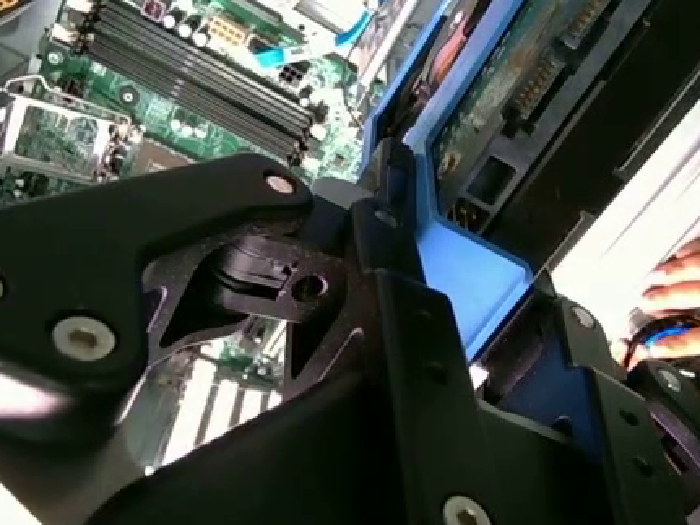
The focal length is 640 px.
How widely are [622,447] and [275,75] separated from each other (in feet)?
1.079

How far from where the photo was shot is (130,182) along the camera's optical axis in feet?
0.311

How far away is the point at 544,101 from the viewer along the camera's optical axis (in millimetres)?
128

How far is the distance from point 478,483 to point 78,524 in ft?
0.133

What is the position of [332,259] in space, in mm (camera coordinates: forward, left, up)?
(114, 3, 1)

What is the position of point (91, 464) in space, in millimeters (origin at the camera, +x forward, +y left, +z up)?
(70, 27, -21)

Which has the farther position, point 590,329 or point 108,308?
point 590,329

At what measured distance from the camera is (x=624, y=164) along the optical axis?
129 mm

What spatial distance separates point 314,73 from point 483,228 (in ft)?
0.863

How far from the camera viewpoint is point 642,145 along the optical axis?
0.126 m

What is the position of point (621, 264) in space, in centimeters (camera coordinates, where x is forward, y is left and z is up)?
(46.2, -20.2, -0.1)

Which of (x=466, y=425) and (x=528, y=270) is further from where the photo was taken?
(x=528, y=270)

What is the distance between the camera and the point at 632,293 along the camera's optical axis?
476 millimetres

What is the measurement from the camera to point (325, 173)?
1.352 feet

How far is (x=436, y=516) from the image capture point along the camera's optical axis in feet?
0.211

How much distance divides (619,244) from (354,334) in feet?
1.340

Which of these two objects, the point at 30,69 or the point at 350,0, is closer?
the point at 350,0

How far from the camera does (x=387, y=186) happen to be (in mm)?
141

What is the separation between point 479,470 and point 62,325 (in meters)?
0.048

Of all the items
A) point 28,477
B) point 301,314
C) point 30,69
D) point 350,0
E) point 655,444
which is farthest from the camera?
point 30,69

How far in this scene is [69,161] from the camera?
413mm

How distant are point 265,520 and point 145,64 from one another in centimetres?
35.7

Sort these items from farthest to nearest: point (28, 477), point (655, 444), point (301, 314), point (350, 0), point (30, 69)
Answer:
1. point (30, 69)
2. point (350, 0)
3. point (301, 314)
4. point (655, 444)
5. point (28, 477)
